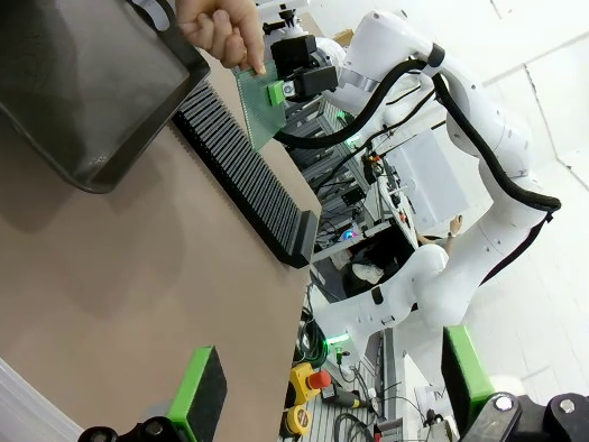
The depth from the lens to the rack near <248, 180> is 0.78 m.
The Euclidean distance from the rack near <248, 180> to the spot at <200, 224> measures 0.19 m.
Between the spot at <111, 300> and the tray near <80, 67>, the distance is 0.29 m.
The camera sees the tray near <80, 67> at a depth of 0.44 m.
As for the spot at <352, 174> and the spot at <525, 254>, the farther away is the spot at <525, 254>.
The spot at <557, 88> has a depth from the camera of 3.51 m.
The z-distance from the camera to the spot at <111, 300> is 0.41 m.
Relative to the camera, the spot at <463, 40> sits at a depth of 3.47 m.
